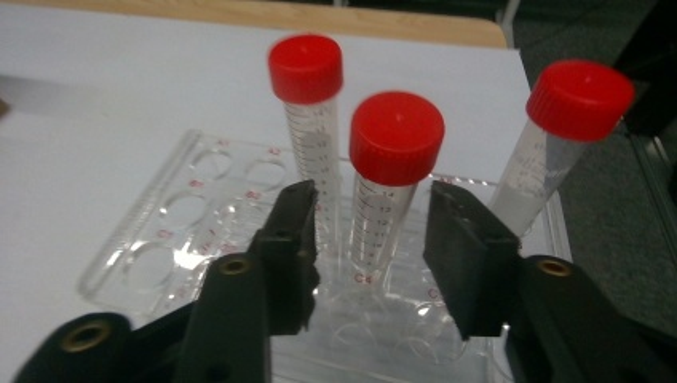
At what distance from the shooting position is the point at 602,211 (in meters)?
0.94

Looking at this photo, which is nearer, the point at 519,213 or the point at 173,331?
the point at 173,331

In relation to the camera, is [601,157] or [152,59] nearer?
[152,59]

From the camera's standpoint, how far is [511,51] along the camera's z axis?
1.044 ft

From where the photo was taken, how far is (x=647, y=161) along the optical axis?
1.03 meters

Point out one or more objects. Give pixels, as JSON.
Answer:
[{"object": "clear plastic rack", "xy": [184, 240]}]

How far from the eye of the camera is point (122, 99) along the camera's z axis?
28.3 cm

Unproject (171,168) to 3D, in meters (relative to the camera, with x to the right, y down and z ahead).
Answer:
(-0.114, -0.016, 0.238)

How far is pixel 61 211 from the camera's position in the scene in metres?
0.22

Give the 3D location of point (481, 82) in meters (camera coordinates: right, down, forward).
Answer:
(0.121, -0.092, 0.291)

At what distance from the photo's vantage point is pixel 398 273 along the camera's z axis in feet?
0.60

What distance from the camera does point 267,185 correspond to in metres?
0.14

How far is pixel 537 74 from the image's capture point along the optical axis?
4.301ft

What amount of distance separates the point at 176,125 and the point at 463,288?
250 mm

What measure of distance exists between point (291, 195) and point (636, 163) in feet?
4.35

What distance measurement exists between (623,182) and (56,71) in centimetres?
128.8

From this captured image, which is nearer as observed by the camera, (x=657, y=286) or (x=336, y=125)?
(x=336, y=125)

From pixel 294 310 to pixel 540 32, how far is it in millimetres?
1835
